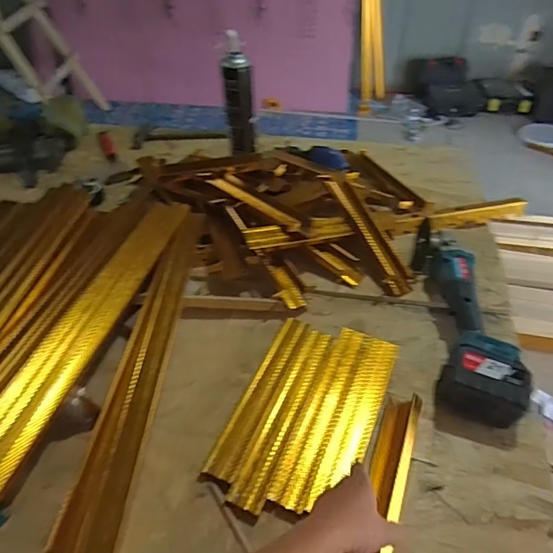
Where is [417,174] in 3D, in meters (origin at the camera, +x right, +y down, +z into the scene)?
(0.357, -0.258, 1.135)

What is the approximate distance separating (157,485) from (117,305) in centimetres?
27.1

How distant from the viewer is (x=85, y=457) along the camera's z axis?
623 mm

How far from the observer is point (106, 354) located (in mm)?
781

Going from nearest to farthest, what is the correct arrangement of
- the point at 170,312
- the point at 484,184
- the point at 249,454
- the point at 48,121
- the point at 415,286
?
1. the point at 249,454
2. the point at 170,312
3. the point at 415,286
4. the point at 48,121
5. the point at 484,184

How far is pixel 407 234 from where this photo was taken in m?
0.92

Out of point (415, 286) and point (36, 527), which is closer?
point (36, 527)

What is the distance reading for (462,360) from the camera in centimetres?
65.1

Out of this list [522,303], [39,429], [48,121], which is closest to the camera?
[39,429]

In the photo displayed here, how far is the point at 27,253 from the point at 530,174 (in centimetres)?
239.1

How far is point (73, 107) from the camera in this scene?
1202 millimetres

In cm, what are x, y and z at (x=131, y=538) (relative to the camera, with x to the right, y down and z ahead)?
(-18.4, 33.3, 56.7)

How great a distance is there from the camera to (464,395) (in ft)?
2.02

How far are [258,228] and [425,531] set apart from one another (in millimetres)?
548

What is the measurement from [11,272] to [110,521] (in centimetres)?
48.9

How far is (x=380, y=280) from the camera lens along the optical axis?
83.2 cm

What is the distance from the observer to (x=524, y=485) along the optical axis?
1.993ft

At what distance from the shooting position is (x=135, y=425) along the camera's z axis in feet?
2.09

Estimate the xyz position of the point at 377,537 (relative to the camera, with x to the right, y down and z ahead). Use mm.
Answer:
(107, 276, 471)

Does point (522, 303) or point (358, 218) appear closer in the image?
point (358, 218)

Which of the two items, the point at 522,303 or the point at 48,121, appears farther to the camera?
the point at 522,303

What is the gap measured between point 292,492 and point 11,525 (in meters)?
0.37

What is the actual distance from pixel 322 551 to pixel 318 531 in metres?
0.02
